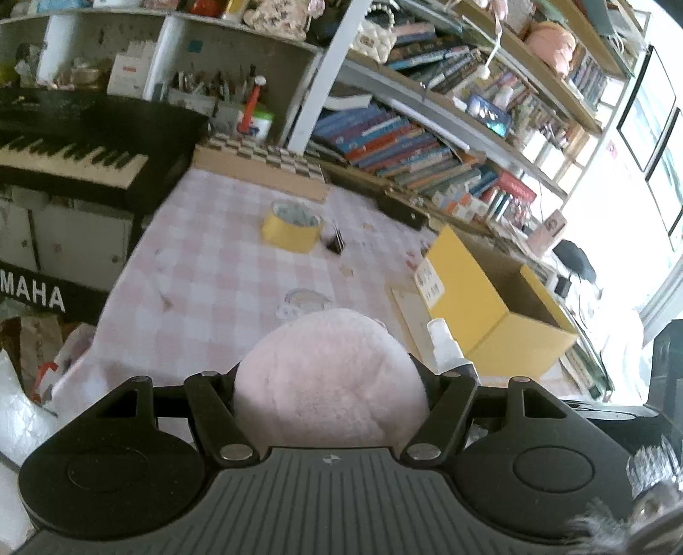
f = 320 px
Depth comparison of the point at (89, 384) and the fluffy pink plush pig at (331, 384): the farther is the point at (89, 384).
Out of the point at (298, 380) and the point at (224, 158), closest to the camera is the point at (298, 380).
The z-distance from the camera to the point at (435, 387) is 3.9 inches.
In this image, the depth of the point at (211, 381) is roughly 3.8 inches.
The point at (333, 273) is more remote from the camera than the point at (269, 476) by 16.7 inches.
